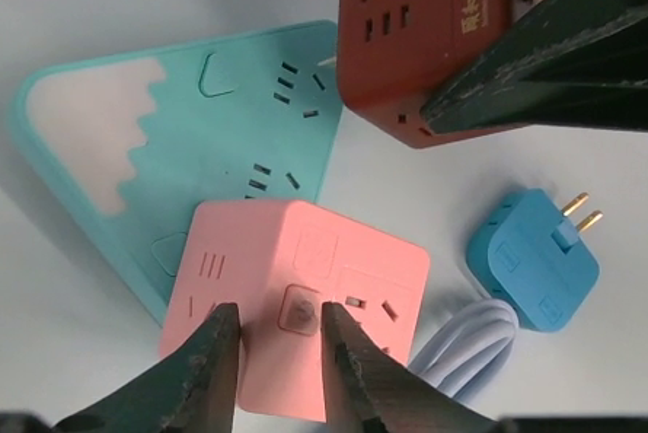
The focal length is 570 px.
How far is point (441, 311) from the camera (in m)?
0.280
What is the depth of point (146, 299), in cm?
20.1
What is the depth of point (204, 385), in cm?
9.0
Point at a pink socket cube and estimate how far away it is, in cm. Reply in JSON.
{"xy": [274, 257], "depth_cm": 15.1}
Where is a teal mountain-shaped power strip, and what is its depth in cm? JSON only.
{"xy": [139, 136], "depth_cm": 19.3}
